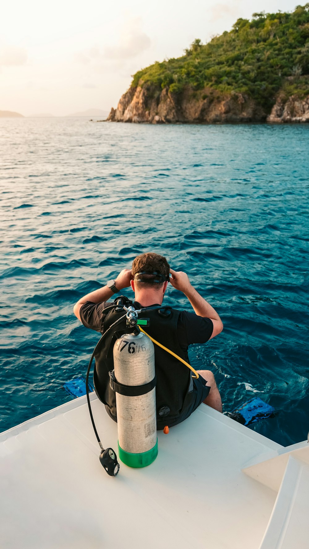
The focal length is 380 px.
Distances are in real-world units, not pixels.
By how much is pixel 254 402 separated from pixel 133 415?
8.75 ft

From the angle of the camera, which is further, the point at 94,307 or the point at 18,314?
the point at 18,314

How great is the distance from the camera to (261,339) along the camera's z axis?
261 inches

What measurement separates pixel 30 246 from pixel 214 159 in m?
19.7

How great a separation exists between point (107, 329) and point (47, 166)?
2584cm

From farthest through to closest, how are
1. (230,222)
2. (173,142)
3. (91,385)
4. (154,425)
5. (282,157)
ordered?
(173,142) → (282,157) → (230,222) → (91,385) → (154,425)

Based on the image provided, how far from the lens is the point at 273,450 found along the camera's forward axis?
3.08 m

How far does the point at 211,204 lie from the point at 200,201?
2.25 feet

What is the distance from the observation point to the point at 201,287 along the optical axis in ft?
28.2

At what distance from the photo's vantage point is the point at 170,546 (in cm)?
241

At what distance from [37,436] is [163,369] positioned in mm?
1294

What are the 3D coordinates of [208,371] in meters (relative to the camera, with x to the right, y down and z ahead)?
(0.61, 1.10, 4.23)

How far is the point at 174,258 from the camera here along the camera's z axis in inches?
403

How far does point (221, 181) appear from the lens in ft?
65.6

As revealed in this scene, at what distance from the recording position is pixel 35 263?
9.94m

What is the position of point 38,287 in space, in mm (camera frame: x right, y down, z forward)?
(-2672, 298, 8625)

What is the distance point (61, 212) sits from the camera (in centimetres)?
1489

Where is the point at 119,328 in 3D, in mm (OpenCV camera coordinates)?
(-275, 423, 2939)

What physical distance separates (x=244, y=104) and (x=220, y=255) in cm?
7034

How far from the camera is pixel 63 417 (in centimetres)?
355

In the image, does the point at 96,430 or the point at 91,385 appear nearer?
the point at 96,430

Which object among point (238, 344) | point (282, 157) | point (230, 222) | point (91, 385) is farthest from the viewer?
point (282, 157)
